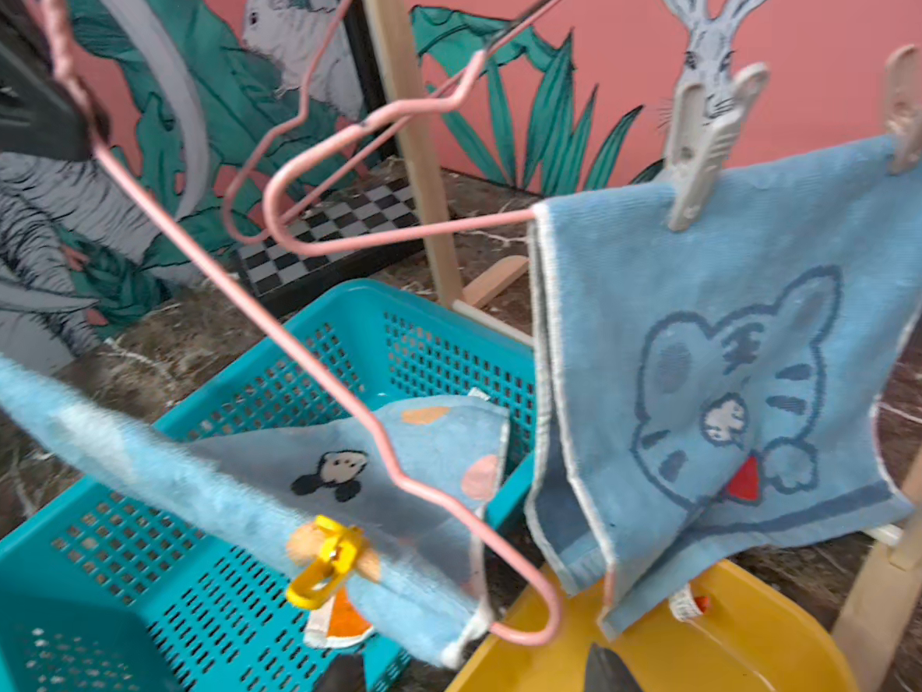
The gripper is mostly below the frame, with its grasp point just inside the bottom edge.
In gripper-forward terms, how far away is the yellow clothespin at pixel <325, 574> from the tips?
[A] 49 millimetres [B] 31 millimetres [C] 127 millimetres [D] 79 millimetres
D
How far forward must the end effector still travel before its fingertips draw level with the yellow tray at pixel <745, 679>?
[A] 142 millimetres [B] 67 millimetres
A
Need the left-right offset of the yellow tray at pixel <745, 679> wrt the fingertips.
[A] 164 millimetres to the left [B] 164 millimetres to the right
B
gripper has to go right for the light blue terry towel at pixel <719, 337>?
[A] Yes [B] No
A
What's the remaining forward stroke to the pale clothespin at pixel <911, 120>?
[A] 1771 millimetres [B] 423 millimetres [C] 206 millimetres [D] 865 millimetres
C
